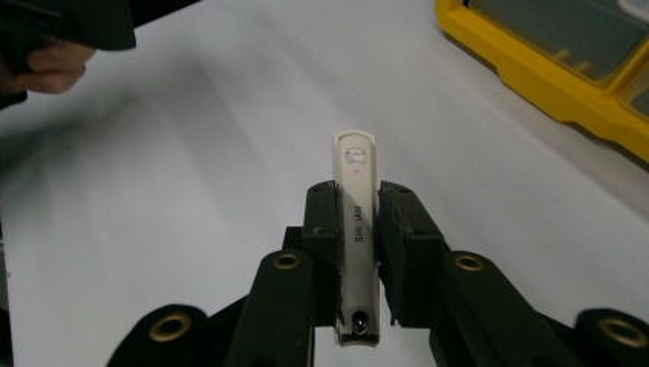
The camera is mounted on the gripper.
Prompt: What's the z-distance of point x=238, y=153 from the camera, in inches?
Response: around 9.5 inches

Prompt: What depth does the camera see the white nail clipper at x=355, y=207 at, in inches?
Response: around 3.6 inches

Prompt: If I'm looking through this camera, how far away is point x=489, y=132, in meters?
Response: around 0.224 meters

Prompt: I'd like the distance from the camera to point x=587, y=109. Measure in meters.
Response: around 0.200 meters

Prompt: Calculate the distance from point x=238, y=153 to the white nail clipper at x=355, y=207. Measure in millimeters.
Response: around 169 millimeters

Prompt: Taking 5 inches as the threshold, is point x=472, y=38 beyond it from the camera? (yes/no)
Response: yes

